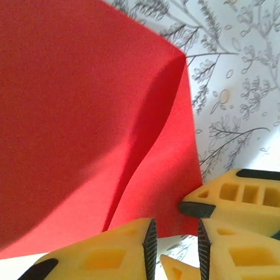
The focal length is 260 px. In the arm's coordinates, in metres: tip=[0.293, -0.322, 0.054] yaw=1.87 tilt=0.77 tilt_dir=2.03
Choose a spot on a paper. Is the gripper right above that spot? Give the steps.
Paper: pixel (59, 110)
Where the gripper would land: (121, 191)
Gap right in the picture ≈ -0.022 m
Gap up in the picture ≈ 0.043 m
Picture right, in the arm's axes = (cos(yaw), sin(yaw)) = (cos(1.87), sin(1.87)) = (-0.295, 0.956)
Picture up, in the arm's axes = (-sin(yaw), cos(yaw)) = (-0.956, -0.295)
Move = gap right * picture right + gap up * picture up = -0.022 * (-0.295, 0.956) + 0.043 * (-0.956, -0.295) = (-0.035, -0.034) m
New position = tip + move = (0.293, -0.322) + (-0.035, -0.034) = (0.258, -0.356) m
Length of the move = sqrt((-0.035)^2 + (-0.034)^2) = 0.049 m
Lined up (within 0.02 m)? 0.049 >= 0.02, so no
